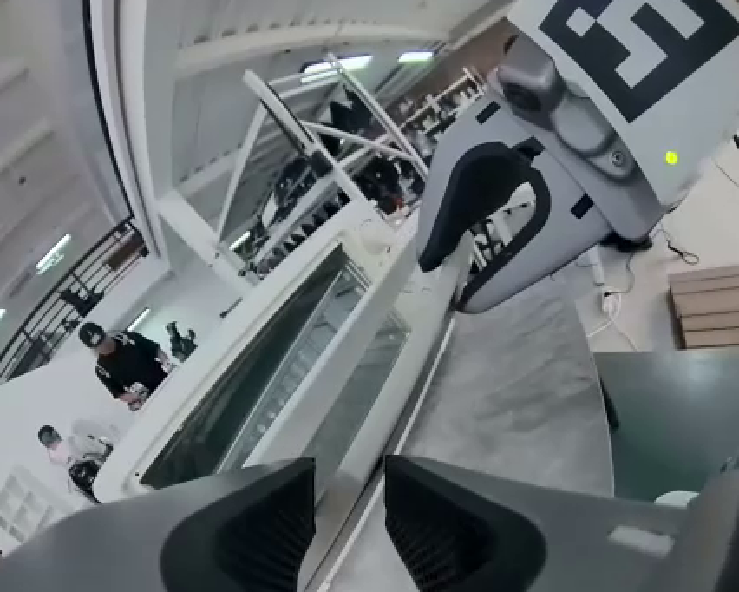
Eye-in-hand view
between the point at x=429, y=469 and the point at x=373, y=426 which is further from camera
the point at x=373, y=426
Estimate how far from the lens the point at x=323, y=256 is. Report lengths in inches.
around 11.5 in
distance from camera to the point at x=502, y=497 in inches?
around 1.9 in
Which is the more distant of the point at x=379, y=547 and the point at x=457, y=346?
the point at x=457, y=346
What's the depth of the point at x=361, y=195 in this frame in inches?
around 43.7 in
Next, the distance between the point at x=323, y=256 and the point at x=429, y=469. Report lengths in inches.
around 9.9 in
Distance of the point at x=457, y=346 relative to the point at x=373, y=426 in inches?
around 13.1 in
